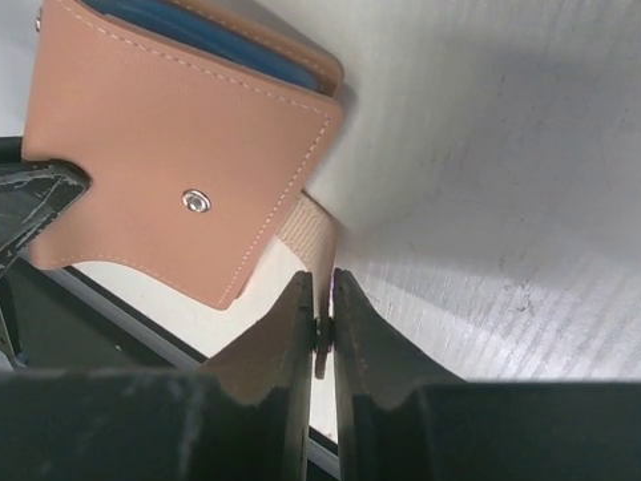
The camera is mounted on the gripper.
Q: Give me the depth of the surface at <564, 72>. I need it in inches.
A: In this image, the depth of the surface at <564, 72> is roughly 4.0 in.
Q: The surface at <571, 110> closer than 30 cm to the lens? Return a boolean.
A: True
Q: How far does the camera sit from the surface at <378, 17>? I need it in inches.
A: The distance between the lens and the surface at <378, 17> is 4.7 in.
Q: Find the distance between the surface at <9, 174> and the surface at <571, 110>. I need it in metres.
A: Measured in 3D, the distance from the surface at <9, 174> to the surface at <571, 110> is 0.140 m.
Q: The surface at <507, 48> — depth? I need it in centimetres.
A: Relative to the camera, the surface at <507, 48> sits at a depth of 10.7 cm.
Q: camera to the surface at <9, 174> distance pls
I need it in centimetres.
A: From the viewpoint of this photo, the surface at <9, 174> is 14.0 cm away.
